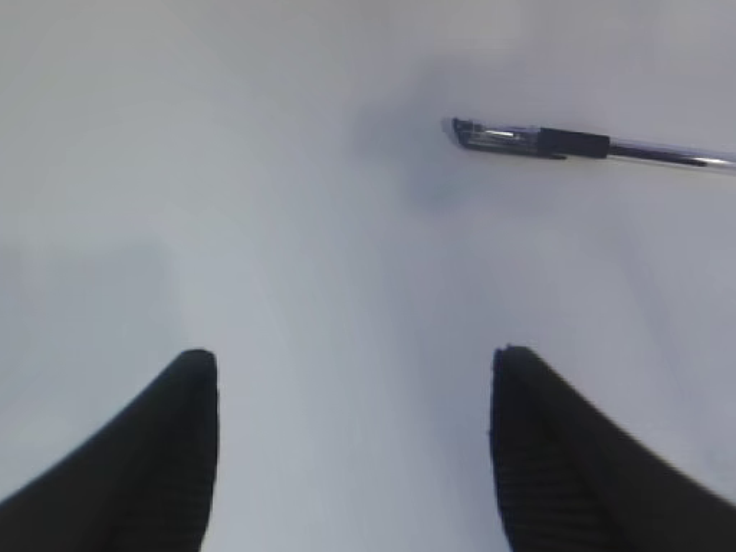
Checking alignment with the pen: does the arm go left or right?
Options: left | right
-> right
